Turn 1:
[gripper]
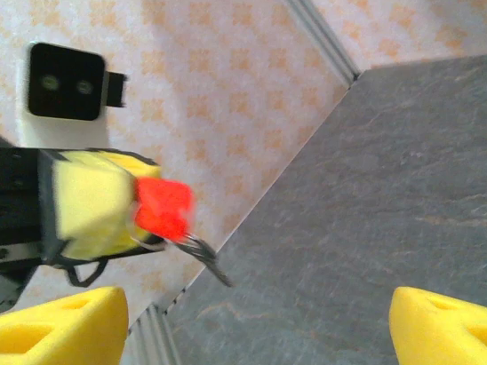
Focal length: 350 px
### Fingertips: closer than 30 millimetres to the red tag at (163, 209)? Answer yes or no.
No.

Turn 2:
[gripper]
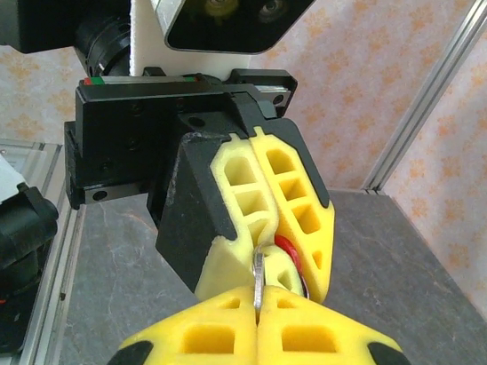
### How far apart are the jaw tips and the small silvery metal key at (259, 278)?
10 millimetres.

